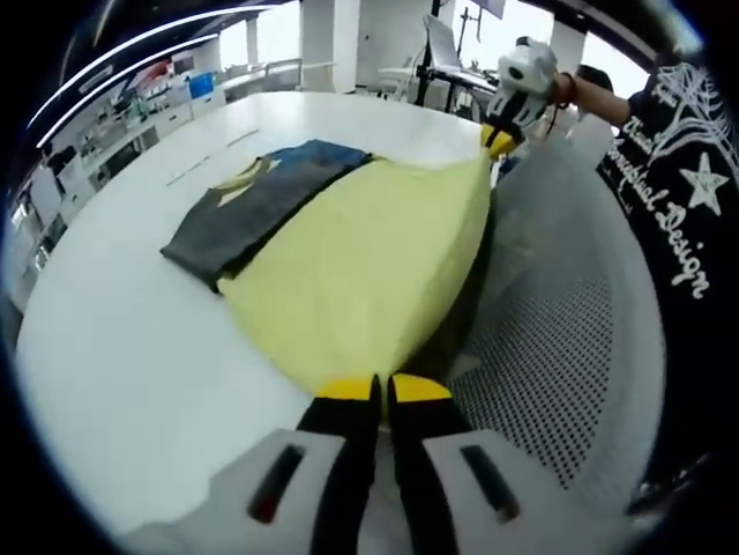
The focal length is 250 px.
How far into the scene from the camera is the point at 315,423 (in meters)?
0.07

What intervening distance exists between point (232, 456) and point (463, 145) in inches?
26.61

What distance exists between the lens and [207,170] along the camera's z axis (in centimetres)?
39.1

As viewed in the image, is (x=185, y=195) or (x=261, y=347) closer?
(x=261, y=347)

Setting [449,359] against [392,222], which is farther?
[392,222]

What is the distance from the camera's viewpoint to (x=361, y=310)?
0.17m

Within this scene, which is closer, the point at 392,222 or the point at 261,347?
the point at 261,347

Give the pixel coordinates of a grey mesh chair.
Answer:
[566, 335]

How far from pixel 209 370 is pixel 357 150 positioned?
1.348 ft

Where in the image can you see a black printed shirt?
[681,197]

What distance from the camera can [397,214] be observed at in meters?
0.25

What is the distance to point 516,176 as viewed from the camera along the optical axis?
26.1cm

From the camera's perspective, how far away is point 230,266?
0.781 ft

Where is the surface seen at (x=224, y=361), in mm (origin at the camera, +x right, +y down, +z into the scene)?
(-145, 81, 183)

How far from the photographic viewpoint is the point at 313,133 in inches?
19.31

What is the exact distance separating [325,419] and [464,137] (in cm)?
67.7

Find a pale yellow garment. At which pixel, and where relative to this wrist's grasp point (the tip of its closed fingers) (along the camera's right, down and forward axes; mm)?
[364,260], offset (-12, -62, 85)

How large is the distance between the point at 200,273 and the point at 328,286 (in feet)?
0.56

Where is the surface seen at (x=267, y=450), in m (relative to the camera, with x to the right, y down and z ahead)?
(-0.032, 0.050, 0.050)

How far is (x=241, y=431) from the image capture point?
14.7 cm

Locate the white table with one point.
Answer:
(116, 347)
